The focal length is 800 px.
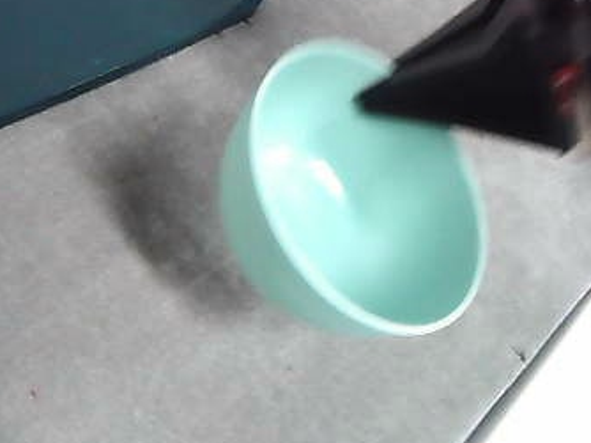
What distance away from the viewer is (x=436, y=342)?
0.442 m

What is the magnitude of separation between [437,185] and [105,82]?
17.2cm

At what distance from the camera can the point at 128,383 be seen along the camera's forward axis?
0.337 m

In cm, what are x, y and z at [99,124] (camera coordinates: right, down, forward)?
(-9.6, -4.8, 39.4)

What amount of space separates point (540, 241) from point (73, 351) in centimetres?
31.8

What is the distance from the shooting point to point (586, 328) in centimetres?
51.3

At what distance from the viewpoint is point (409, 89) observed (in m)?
0.368

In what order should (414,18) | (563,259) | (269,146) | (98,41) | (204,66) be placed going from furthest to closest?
1. (414,18)
2. (563,259)
3. (204,66)
4. (98,41)
5. (269,146)

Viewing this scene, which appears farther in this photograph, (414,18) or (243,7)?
(414,18)

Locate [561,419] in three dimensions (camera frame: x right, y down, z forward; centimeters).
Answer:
(14.9, 11.2, 46.5)

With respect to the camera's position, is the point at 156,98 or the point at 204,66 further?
the point at 204,66

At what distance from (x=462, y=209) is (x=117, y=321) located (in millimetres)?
163

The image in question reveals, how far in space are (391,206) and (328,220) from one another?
30 mm

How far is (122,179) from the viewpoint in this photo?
1.266 feet

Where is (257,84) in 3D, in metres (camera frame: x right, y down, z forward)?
(-0.022, -0.077, 0.465)

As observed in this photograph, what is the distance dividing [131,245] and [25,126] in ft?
0.244

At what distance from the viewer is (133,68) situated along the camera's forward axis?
1.376 ft

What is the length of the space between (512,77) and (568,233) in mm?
229

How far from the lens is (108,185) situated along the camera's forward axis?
0.380m

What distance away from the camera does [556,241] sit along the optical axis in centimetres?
53.6

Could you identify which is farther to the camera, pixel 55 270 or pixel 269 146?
pixel 269 146

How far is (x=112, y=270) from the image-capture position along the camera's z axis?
0.359 m

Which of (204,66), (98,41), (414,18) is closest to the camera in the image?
(98,41)
